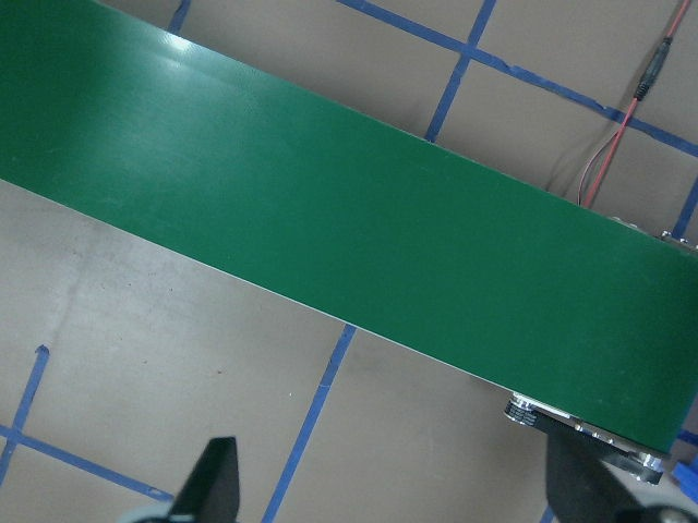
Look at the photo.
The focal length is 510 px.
the spot at (53, 145) → the spot at (156, 495) length (inches) ... 12.6
the spot at (530, 341) distance from lens (inches) ... 15.1
the spot at (536, 174) or the spot at (620, 222) nearer camera ... spot at (620, 222)
the spot at (216, 487) depth (from camera) (inches) ... 4.8
which farther the spot at (53, 145) or the spot at (156, 495) ... spot at (156, 495)
